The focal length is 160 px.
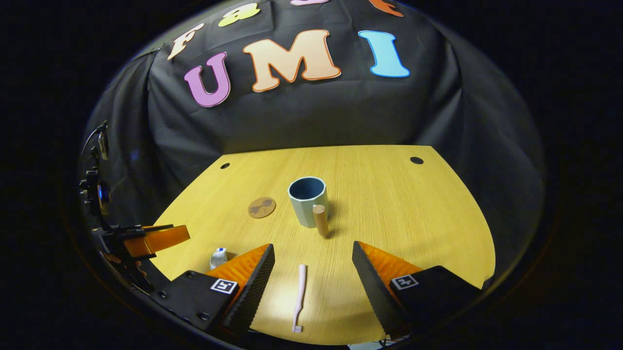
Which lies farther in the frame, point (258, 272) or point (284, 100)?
point (284, 100)

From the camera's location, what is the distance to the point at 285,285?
0.217 metres

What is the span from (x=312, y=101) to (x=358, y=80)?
0.678ft

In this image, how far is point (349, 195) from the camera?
39.6 centimetres

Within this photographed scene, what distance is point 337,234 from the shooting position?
0.302 metres

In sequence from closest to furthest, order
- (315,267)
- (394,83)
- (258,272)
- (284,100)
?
(258,272) → (315,267) → (394,83) → (284,100)

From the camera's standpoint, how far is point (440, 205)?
0.283 meters

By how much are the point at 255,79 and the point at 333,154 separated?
1.631 ft

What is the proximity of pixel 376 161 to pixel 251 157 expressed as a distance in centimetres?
56.3

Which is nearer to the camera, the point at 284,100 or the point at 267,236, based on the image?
the point at 267,236

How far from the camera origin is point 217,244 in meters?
0.306

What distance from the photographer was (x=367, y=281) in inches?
3.40

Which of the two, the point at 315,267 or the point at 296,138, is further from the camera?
the point at 296,138

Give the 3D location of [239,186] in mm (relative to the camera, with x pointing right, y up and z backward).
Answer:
(-260, -29, -512)

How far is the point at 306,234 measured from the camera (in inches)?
12.48

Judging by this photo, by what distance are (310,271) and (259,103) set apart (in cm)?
69.0

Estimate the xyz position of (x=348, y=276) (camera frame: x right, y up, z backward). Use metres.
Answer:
(0.064, -0.193, -0.216)

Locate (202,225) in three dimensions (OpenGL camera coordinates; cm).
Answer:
(-32.5, -15.7, -35.9)

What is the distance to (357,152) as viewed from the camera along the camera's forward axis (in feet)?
1.926

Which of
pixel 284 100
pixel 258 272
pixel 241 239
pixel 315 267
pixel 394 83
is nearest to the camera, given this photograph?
pixel 258 272

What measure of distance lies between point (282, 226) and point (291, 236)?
0.042m

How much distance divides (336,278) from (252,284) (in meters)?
0.206

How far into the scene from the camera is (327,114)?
0.571m
